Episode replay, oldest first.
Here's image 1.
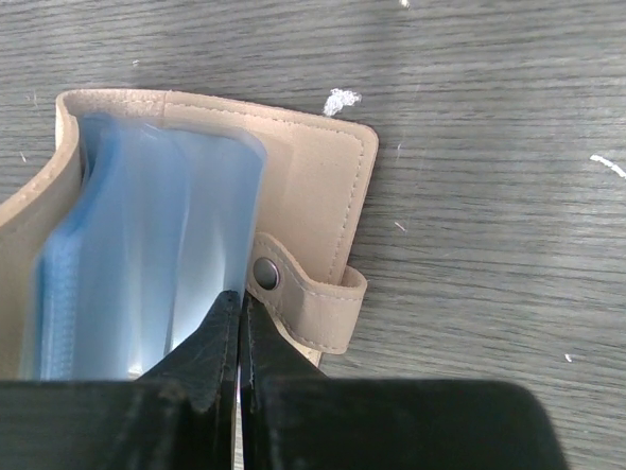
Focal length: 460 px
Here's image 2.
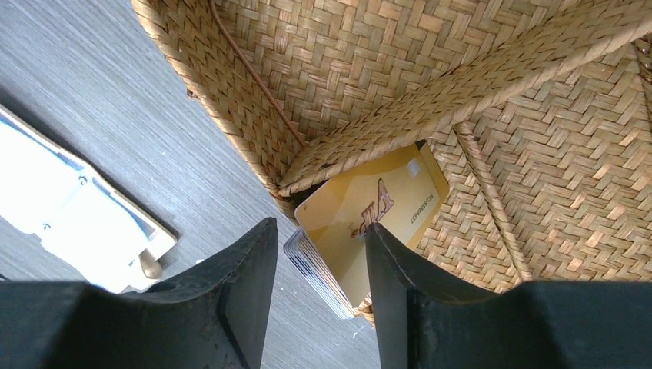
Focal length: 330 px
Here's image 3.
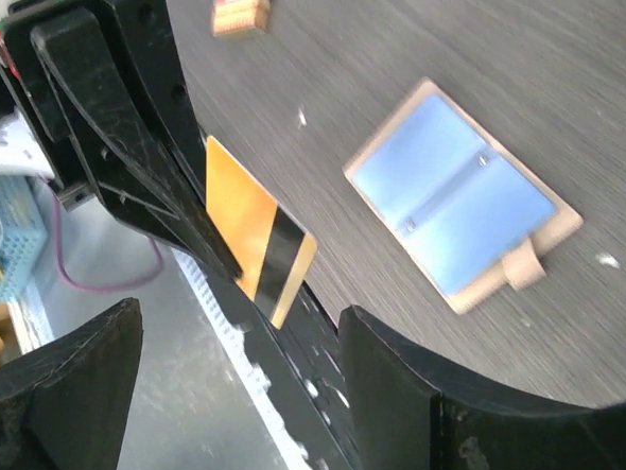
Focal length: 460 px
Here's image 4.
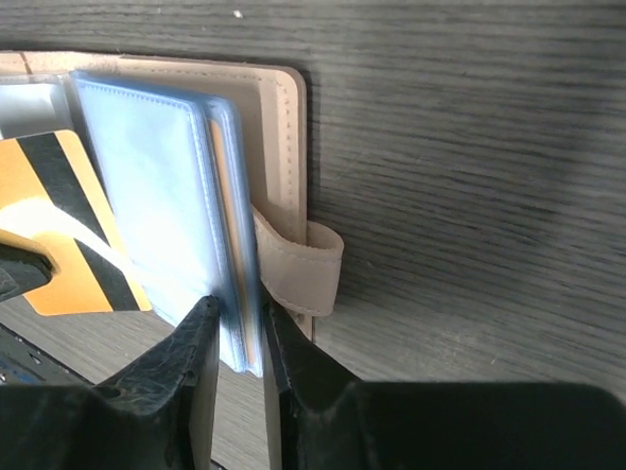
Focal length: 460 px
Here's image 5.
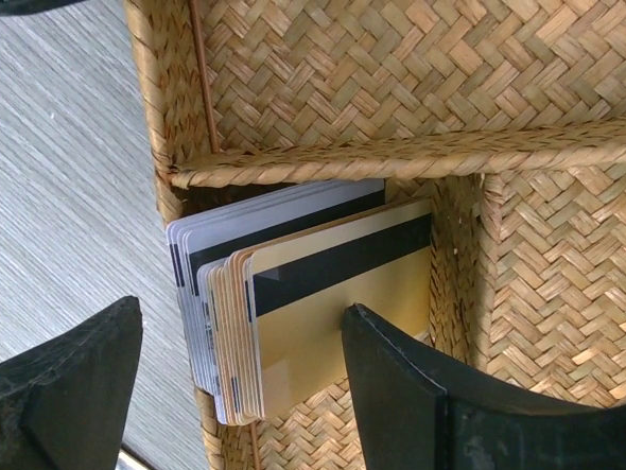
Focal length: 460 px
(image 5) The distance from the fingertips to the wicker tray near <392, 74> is 10 cm.
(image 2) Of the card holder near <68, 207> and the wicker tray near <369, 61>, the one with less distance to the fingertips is the wicker tray.
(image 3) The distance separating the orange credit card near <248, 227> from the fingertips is 4 cm.
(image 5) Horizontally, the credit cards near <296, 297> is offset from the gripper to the right.
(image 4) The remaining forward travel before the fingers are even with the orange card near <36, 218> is 4 cm.
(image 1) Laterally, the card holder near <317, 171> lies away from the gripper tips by 2 cm right.
